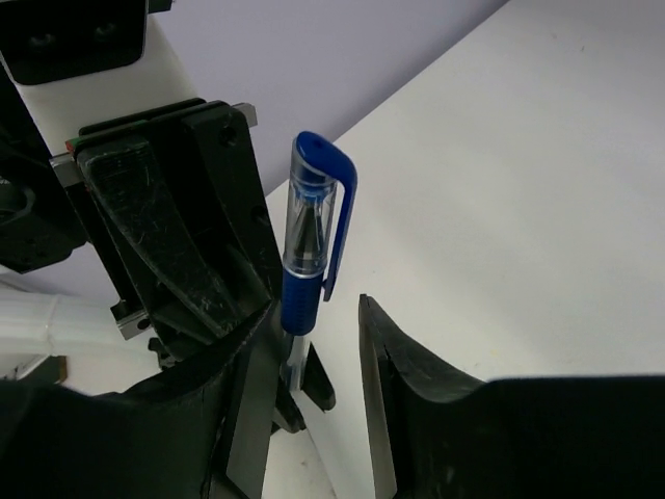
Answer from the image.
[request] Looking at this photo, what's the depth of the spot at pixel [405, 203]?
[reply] 54 cm
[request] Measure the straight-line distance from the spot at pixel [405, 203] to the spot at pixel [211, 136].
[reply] 41 cm
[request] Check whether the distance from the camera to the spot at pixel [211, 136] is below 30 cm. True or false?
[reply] true
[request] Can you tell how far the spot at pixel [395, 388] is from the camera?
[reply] 7 cm
